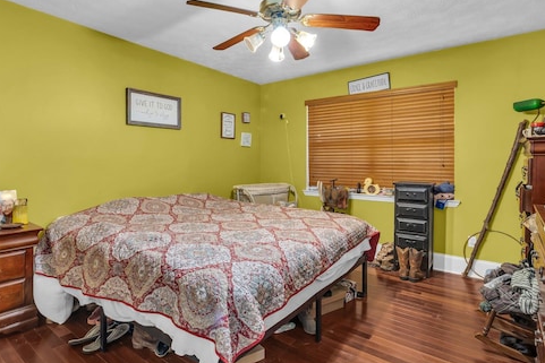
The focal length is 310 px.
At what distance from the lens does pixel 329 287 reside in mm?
2406

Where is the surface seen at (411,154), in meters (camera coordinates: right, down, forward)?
(1.66, -0.34, 3.86)

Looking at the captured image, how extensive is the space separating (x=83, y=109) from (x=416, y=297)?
3587 mm

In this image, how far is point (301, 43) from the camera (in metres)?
2.21

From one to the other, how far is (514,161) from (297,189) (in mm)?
2550

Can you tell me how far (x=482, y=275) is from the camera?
352cm

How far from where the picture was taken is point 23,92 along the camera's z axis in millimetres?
2421

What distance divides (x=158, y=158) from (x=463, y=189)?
3.43 meters

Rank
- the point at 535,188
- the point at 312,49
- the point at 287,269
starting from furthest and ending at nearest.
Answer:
the point at 312,49 > the point at 535,188 > the point at 287,269

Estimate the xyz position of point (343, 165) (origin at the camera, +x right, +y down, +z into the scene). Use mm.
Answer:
(968, -231, 4374)

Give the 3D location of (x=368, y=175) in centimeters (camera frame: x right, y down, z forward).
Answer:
(125, -9, 420)

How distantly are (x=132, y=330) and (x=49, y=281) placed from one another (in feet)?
2.43

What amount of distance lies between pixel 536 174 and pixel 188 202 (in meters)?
2.91

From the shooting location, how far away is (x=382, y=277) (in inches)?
139

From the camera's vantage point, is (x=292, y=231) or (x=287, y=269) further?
(x=292, y=231)

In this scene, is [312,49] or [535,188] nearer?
[535,188]

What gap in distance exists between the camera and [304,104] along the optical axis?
4.60 m

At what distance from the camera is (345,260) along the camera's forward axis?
2.51 metres

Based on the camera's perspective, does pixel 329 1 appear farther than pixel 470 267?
No

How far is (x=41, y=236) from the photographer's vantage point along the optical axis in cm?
251

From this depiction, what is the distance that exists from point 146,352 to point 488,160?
362cm

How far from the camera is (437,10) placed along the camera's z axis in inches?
103

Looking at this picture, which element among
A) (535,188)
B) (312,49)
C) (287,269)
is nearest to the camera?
(287,269)
